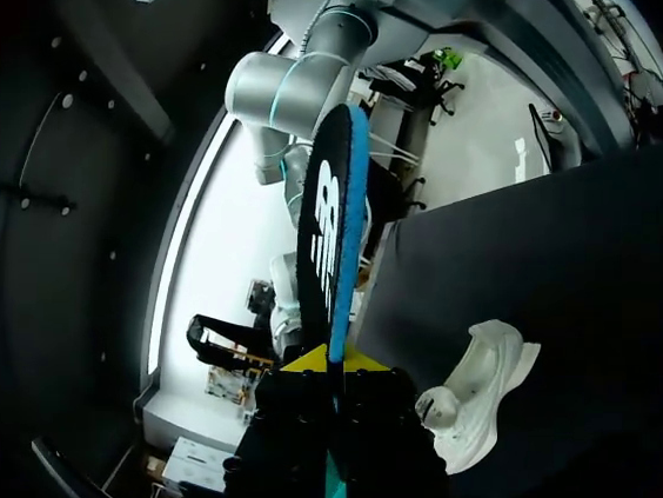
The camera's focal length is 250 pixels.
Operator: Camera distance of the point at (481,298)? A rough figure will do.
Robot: It's 42 centimetres away.
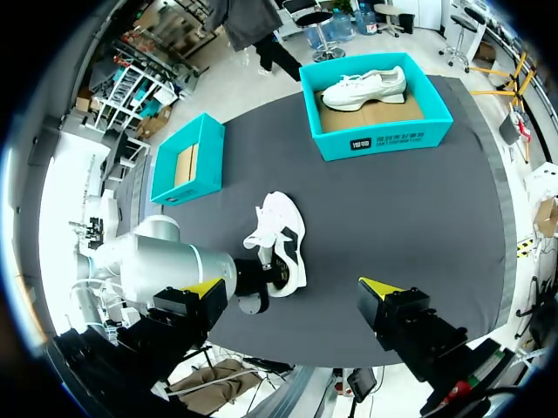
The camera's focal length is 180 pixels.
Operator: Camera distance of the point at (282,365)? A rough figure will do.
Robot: It's 87 centimetres away.
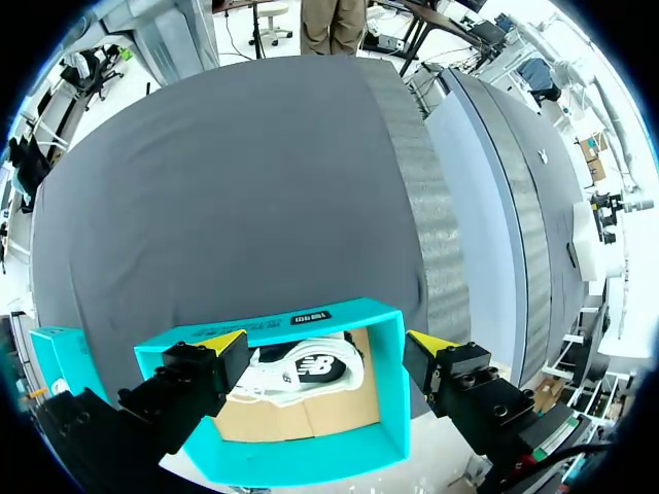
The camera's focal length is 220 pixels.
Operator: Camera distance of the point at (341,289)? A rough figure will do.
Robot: It's 38 centimetres away.
